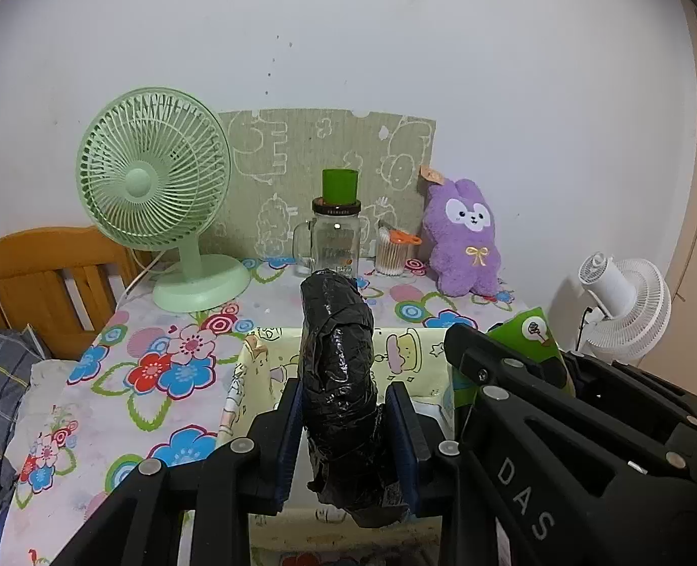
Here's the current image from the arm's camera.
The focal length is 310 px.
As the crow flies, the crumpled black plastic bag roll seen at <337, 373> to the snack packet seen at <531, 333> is seven centimetres.
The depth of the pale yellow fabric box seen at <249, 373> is twenty-one centimetres.
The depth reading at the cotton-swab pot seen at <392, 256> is fifty-four centimetres.
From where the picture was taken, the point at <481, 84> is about forty-seven centimetres away.
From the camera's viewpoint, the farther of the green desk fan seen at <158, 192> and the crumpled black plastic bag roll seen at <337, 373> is the green desk fan.
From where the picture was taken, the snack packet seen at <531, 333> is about ten centimetres away.
